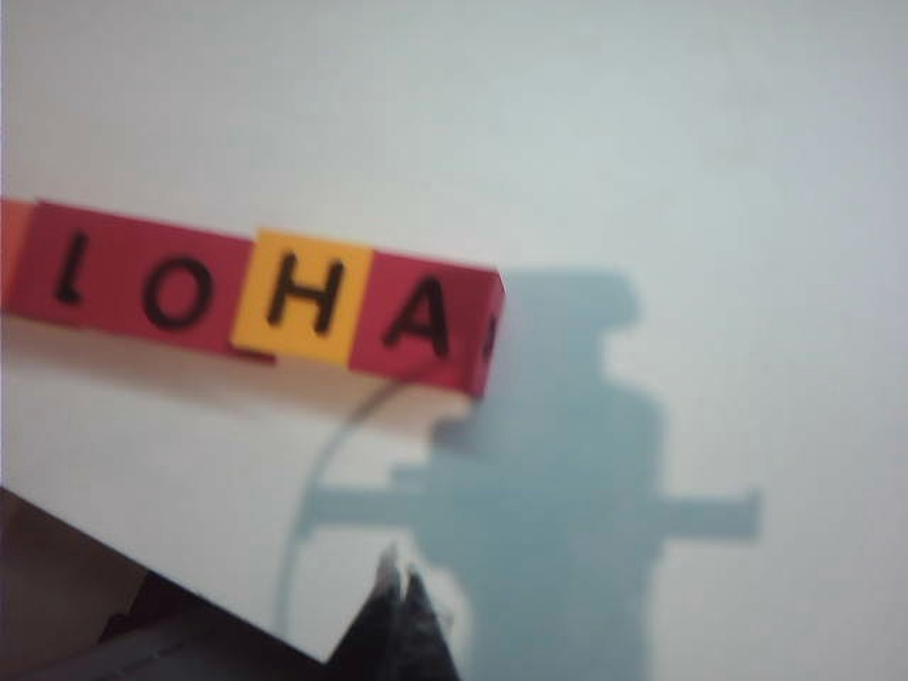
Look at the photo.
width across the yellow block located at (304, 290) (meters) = 0.049
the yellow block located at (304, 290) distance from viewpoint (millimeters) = 260
